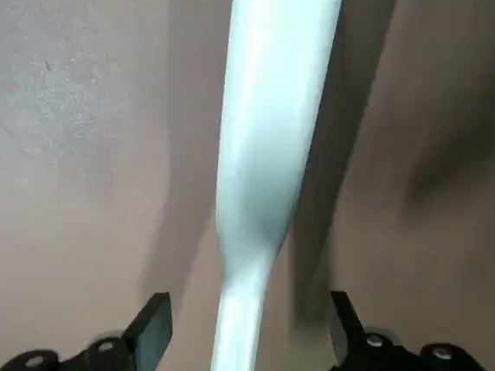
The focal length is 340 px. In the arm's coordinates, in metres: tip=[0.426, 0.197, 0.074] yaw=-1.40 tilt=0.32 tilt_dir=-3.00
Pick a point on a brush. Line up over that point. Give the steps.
Brush: pixel (271, 148)
Where the gripper would land: (253, 289)
Offset right in the picture ≈ 0.010 m
Offset up in the picture ≈ 0.070 m
Picture right, in the arm's axes = (cos(yaw), sin(yaw)) = (cos(-1.40), sin(-1.40)) = (0.170, -0.985)
Picture up, in the arm's axes = (-sin(yaw), cos(yaw)) = (0.985, 0.170)
Move = offset right × picture right + offset up × picture up = 0.010 × (0.170, -0.985) + 0.070 × (0.985, 0.170) = (0.071, 0.002) m
Target = tip + move = (0.426, 0.197) + (0.071, 0.002) = (0.497, 0.199) m
Distance to move = √(0.071² + 0.002²) = 0.071 m
Lined up before moving (within 0.02 m)? 0.071 ≥ 0.02, so no
